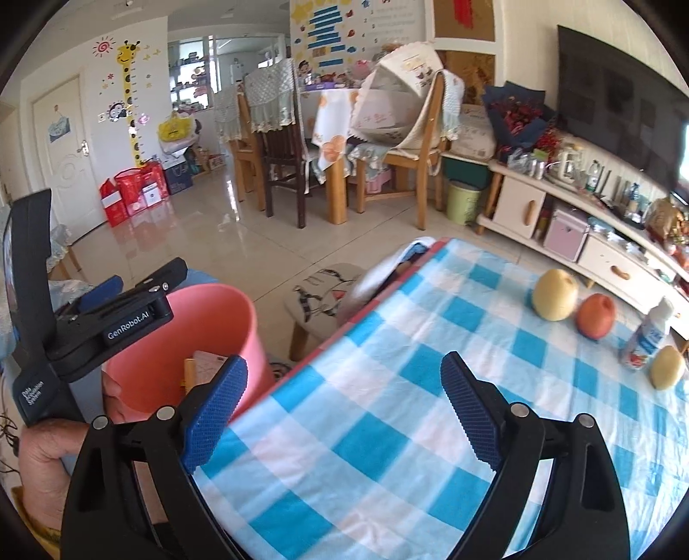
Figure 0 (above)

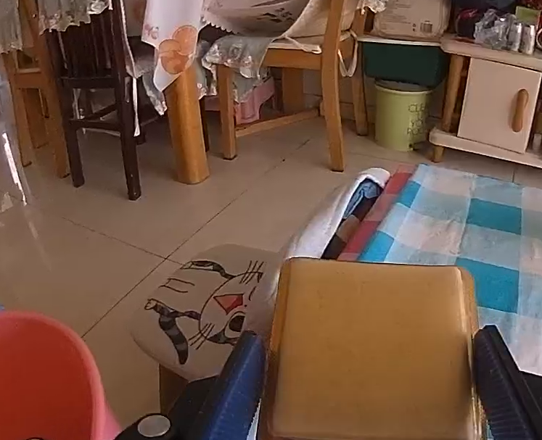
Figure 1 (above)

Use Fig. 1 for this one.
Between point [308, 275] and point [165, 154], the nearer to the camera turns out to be point [308, 275].
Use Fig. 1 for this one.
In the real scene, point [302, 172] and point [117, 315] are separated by 803 mm, point to point.
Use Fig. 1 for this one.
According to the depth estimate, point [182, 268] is 681 mm from the camera.
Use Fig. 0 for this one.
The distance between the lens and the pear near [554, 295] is 304 mm.
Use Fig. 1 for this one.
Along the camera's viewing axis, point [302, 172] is 1516 mm out.
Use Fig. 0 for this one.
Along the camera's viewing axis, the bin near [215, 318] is 357 mm out.
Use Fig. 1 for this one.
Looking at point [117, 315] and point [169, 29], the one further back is point [169, 29].
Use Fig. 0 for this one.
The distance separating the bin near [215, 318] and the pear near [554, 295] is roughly 505 mm.
